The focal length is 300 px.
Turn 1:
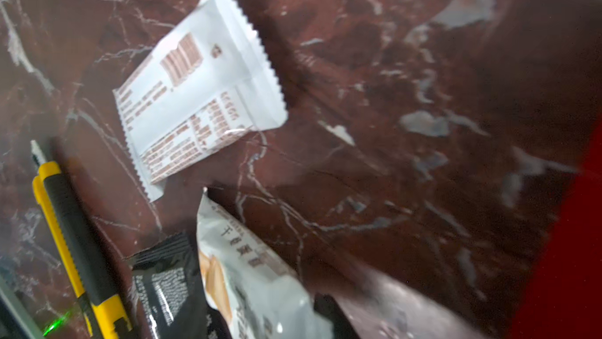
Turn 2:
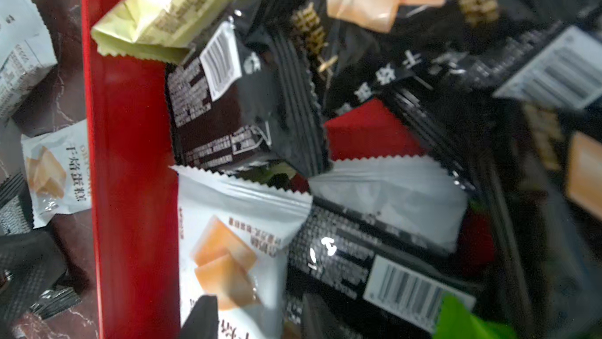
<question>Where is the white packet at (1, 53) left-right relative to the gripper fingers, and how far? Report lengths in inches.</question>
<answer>Roughly 5.8 inches to the left for the white packet at (1, 53).</answer>
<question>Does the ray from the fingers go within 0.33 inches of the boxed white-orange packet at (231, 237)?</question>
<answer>nope</answer>
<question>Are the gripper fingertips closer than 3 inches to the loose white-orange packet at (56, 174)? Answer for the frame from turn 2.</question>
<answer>nope</answer>
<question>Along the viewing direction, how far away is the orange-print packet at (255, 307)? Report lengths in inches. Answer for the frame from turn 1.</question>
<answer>Its depth is about 3.4 inches.</answer>
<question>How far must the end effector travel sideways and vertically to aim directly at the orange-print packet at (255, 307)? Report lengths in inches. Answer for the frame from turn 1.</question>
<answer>About 0.0 inches to the left and 0.3 inches up.</answer>
